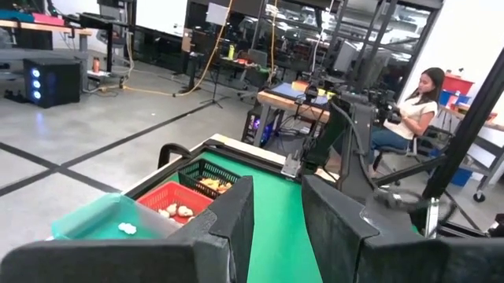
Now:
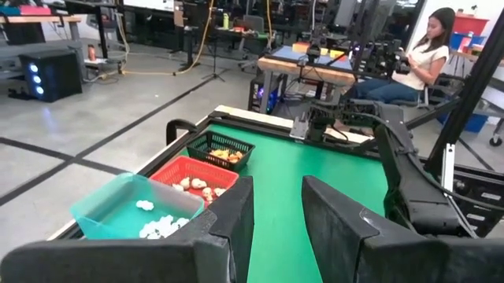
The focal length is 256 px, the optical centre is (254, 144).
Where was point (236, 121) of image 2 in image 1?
[230, 152]
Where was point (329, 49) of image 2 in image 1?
[326, 91]
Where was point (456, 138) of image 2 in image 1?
[442, 190]
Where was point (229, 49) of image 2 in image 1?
[231, 78]
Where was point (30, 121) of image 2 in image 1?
[20, 124]
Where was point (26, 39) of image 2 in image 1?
[34, 45]
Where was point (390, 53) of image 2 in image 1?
[384, 102]
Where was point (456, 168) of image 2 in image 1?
[441, 223]
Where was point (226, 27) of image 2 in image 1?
[230, 58]
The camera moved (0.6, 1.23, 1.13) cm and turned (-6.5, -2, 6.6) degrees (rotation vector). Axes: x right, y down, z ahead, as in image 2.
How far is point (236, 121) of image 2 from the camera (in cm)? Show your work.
Match in image 1: (230, 152)
Lens distortion: small
Corrected for the turn = (230, 152) rotated by (6.5, 2, -6.6) degrees = (238, 125)
Disparity in y = 125 − 121 = 4 px, too small to triangulate
Depth by eye ≈ 92.3 cm
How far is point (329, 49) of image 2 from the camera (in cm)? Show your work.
Match in image 1: (326, 91)
Lens distortion: small
Corrected for the turn = (326, 91) rotated by (6.5, 2, -6.6) degrees = (330, 50)
Disparity in x = 330 − 329 = 1 px, too small to triangulate
Depth by eye ≈ 282.9 cm
